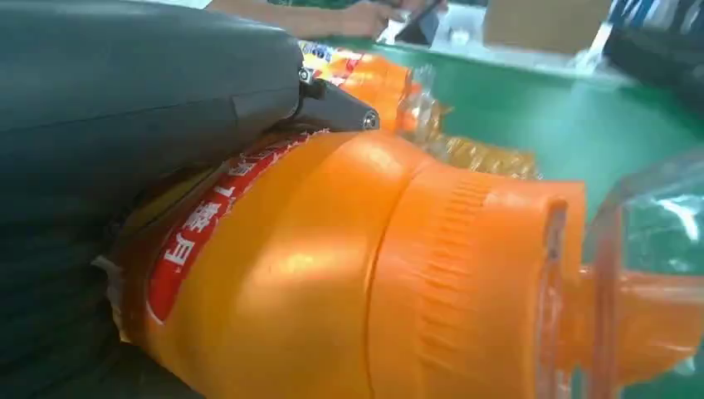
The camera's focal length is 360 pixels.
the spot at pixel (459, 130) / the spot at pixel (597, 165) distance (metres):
0.15
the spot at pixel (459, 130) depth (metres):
0.44
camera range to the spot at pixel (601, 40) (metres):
0.69
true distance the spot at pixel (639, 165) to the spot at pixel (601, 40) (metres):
0.44
